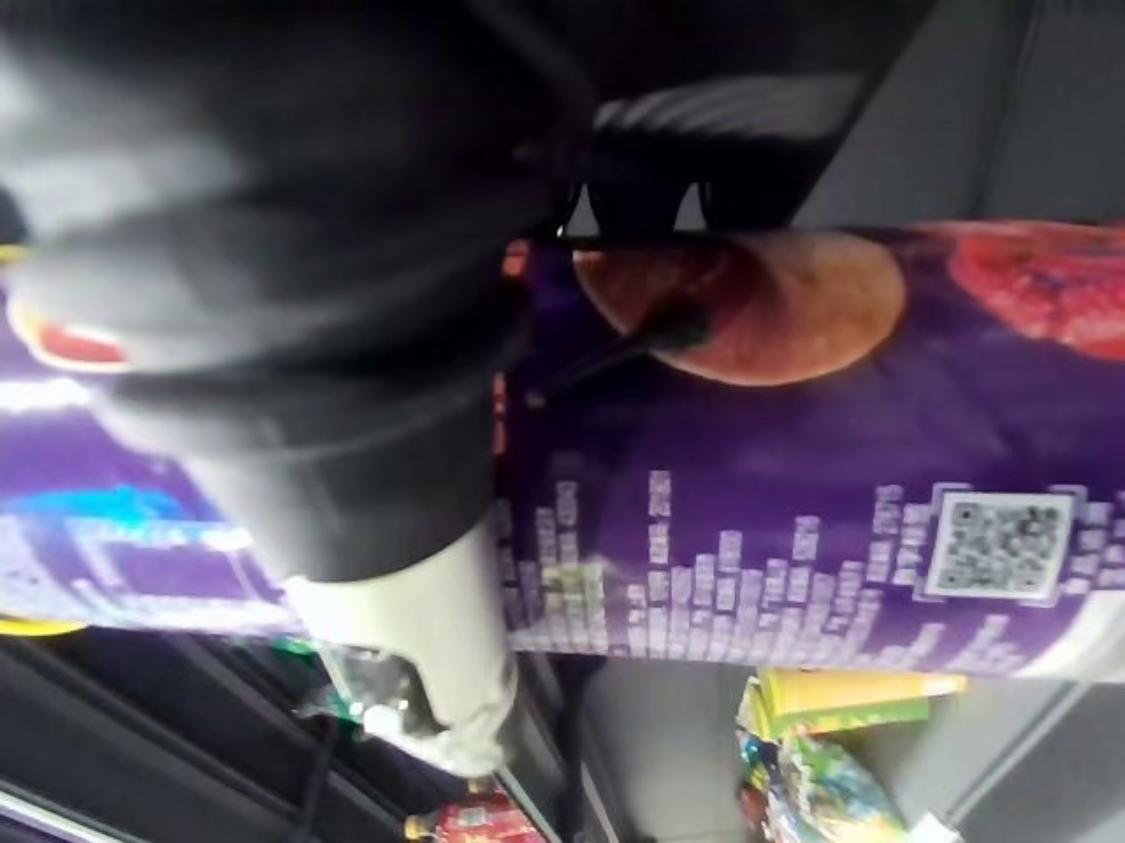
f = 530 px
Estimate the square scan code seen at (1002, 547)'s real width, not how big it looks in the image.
approximately 1.7 centimeters

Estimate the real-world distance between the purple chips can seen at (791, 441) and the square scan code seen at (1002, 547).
approximately 3.2 centimeters

